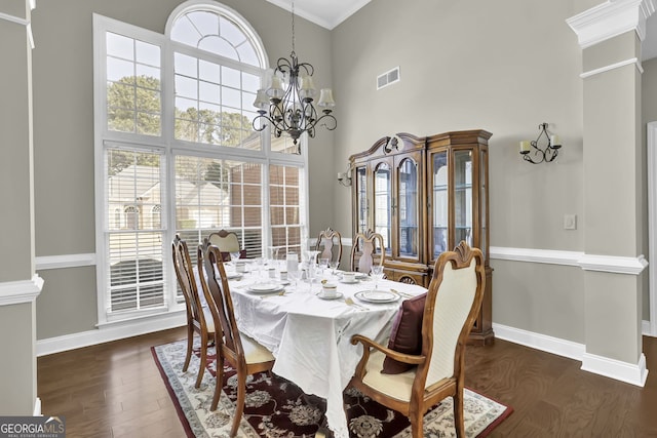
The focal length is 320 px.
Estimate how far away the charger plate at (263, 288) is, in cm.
221.0
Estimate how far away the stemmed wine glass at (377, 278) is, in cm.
217.4
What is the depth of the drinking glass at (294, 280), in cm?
248.2
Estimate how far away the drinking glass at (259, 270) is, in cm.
296.3
